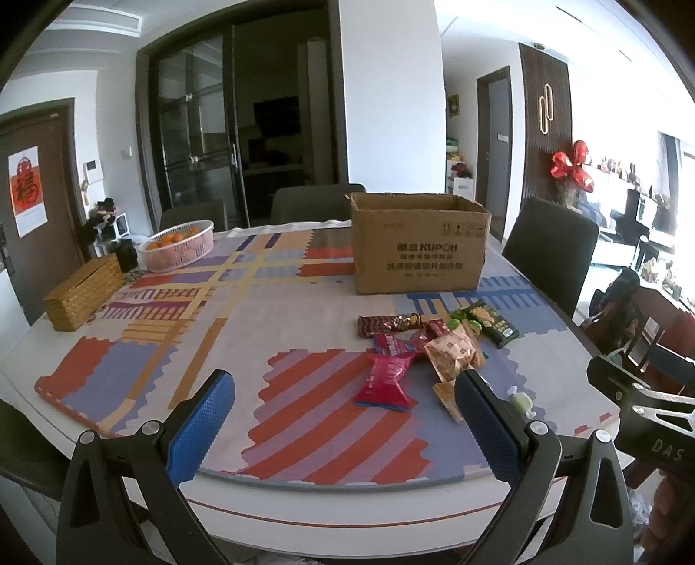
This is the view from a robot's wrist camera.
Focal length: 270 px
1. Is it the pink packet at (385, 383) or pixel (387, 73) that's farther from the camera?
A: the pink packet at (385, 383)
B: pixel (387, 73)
B
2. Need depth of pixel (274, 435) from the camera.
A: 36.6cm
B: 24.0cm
B
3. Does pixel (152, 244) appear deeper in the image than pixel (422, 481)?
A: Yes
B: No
A
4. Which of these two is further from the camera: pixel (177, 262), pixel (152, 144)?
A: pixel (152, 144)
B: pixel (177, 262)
A
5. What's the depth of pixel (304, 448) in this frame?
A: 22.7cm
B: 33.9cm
A
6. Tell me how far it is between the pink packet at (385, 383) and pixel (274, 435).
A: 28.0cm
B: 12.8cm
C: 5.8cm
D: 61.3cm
B
